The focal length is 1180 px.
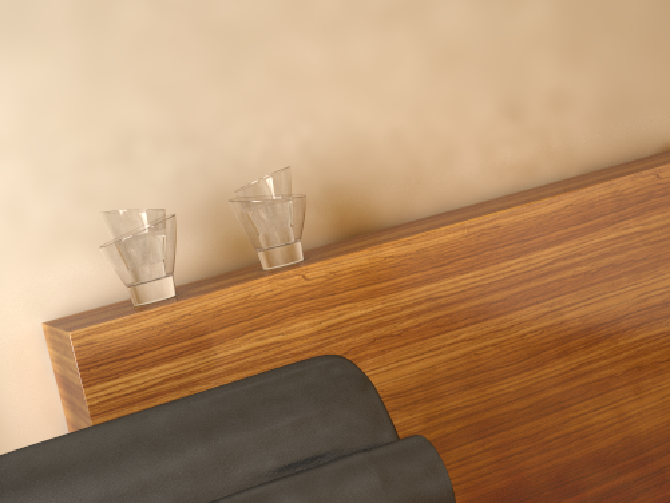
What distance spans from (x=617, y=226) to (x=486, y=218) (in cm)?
31

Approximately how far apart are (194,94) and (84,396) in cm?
81

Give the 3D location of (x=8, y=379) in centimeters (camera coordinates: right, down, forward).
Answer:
(-67, 26, 250)

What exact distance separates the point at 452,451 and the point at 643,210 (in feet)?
2.19

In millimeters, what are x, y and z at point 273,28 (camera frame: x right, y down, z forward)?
(-142, -513, 2700)

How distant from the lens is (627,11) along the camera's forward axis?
3.03 metres

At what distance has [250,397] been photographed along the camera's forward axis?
1671mm

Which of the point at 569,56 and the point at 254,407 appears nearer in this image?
the point at 254,407

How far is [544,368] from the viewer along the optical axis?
7.96ft

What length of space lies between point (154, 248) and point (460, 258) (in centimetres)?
60

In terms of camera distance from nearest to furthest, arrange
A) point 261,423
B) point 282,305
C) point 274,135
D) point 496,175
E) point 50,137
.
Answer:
point 261,423 → point 282,305 → point 50,137 → point 274,135 → point 496,175

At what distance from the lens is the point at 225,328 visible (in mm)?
2197

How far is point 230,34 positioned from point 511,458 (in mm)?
1116

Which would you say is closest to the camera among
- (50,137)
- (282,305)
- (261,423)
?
(261,423)

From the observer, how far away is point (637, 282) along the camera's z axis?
2505mm

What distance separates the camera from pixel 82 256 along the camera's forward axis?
2.55m

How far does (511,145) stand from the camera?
2904 mm

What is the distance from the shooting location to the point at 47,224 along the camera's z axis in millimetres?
2524

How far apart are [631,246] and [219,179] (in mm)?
916

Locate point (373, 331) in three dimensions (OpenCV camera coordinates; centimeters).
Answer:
(8, 15, 230)

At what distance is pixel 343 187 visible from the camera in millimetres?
2752

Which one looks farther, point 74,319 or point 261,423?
point 74,319

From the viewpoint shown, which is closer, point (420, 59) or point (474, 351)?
point (474, 351)
